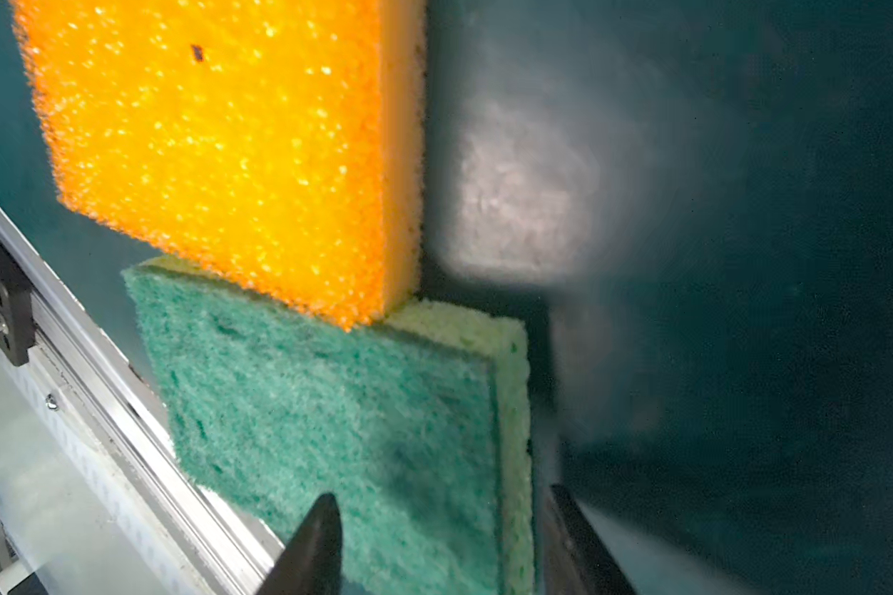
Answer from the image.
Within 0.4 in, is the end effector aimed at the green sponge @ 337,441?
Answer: no
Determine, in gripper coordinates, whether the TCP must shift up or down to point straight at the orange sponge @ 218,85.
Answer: Move the gripper up.
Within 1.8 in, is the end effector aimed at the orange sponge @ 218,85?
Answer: no
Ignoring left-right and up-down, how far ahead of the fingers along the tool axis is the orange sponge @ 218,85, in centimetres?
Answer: 2.5 cm more.
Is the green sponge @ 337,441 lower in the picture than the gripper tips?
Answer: No.
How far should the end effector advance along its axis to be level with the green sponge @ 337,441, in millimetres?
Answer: About 12 mm.
